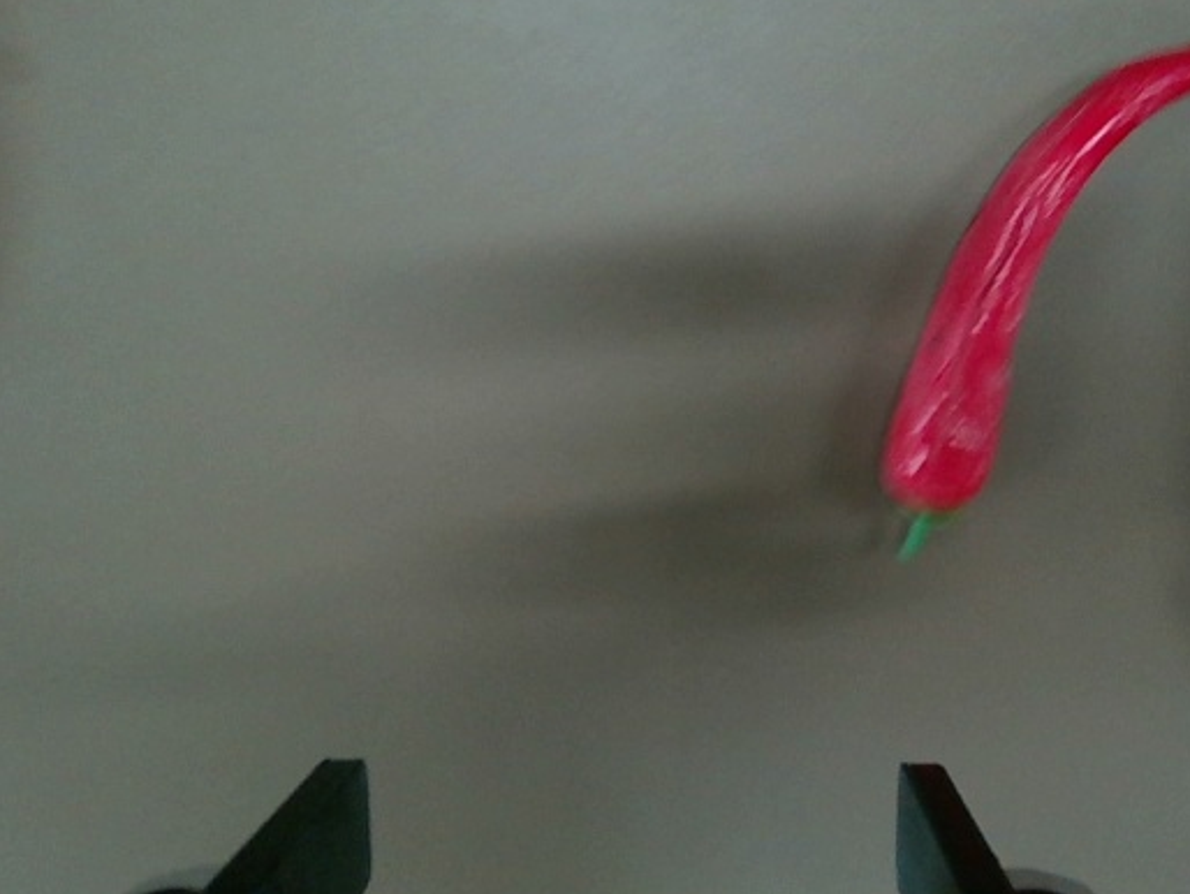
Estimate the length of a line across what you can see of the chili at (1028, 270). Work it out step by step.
Actual span ≈ 14.3 cm
Edge pixels: (888, 494), (1166, 51)
Span in the image = √((1166 - 888)² + (494 - 51)²) = 523 px
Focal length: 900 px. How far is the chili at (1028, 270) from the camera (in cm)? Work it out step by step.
Depth = focal length · actual span / span in the image = 900 · 14.3 / 523 = 24.6 cm
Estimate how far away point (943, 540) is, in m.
0.296
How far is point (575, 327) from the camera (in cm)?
27.3
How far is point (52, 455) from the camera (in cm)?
28.6
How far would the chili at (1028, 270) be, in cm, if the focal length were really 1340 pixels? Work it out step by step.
Depth = focal length · actual span / span in the image = 1340 · 14.3 / 523 = 36.6 cm
